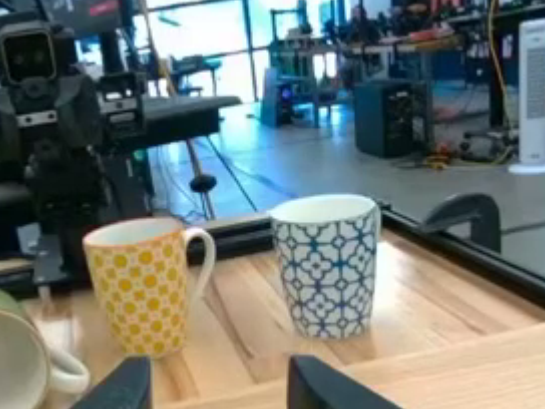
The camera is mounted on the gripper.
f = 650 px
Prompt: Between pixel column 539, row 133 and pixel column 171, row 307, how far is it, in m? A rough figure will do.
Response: 4.4 meters

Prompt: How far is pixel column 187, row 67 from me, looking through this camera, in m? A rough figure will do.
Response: 5.1 meters

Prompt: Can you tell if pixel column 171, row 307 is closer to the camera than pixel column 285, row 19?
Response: Yes

